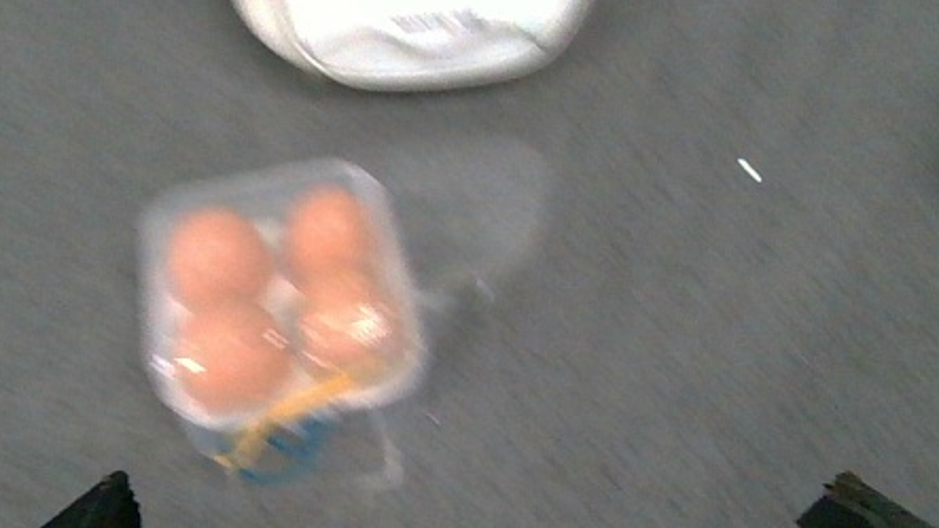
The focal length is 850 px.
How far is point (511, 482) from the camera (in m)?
0.34
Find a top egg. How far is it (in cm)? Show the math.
Pixel: (331, 234)
Endpoints: (287, 240), (369, 221)
Apparent size = √((369 - 287)² + (240 - 221)²) = 84 px
Actual size ≈ 3.4 cm
Depth = focal length · actual size / apparent size = 850 · 3.4 / 84 = 34.4 cm
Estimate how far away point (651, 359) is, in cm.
37.7
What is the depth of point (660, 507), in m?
0.33
